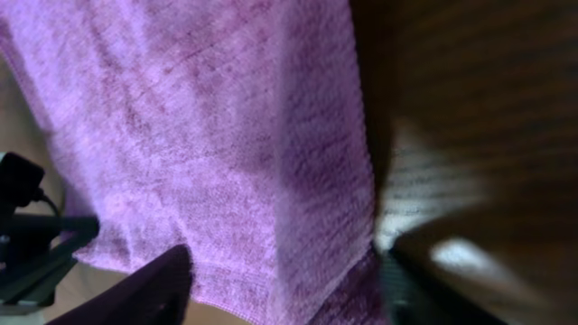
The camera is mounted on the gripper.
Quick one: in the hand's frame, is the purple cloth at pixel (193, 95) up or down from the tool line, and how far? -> Move 4.5 cm up.
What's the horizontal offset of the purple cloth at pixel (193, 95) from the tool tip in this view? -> Something like 4.0 cm to the left.
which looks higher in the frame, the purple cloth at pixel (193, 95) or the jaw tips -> The purple cloth at pixel (193, 95) is higher in the frame.
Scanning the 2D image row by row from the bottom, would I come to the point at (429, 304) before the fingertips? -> Yes.
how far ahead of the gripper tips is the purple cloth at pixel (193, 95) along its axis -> Around 5.5 cm to go.
